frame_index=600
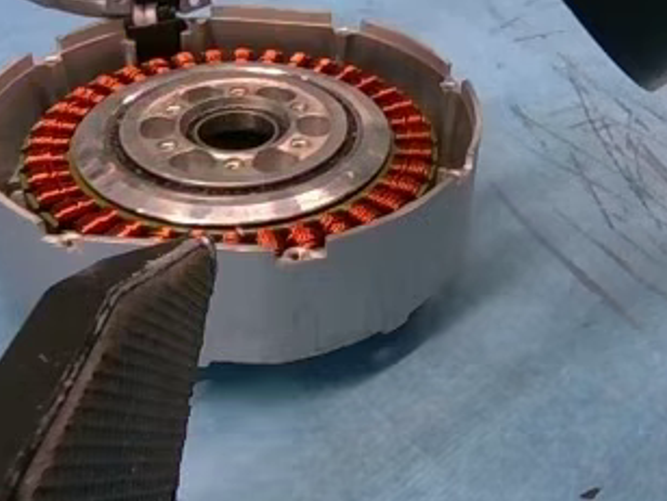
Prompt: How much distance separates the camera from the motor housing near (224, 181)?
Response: 0.153 m

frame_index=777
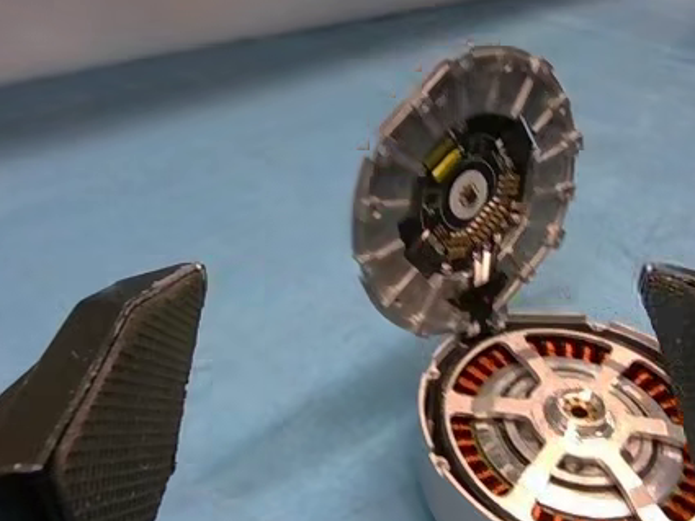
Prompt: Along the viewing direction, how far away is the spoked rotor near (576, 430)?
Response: 0.189 m

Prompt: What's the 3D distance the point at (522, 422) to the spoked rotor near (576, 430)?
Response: 0.016 m

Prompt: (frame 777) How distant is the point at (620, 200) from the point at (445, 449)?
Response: 0.243 m

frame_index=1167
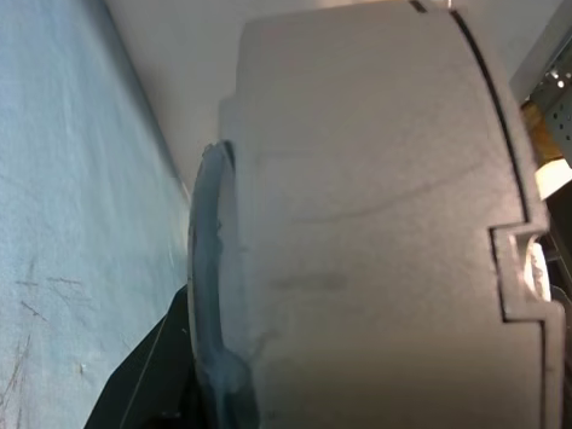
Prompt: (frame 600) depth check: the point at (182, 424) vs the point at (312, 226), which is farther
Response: the point at (312, 226)

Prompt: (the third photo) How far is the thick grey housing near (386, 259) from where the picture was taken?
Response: 0.058 m

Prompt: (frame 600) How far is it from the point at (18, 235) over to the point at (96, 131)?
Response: 0.031 m

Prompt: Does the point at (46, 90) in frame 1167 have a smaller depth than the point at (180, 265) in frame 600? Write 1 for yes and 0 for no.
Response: 0

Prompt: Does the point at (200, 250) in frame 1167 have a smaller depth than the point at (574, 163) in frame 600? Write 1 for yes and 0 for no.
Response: 1

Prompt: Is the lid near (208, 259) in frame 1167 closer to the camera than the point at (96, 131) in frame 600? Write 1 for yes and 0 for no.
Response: 1

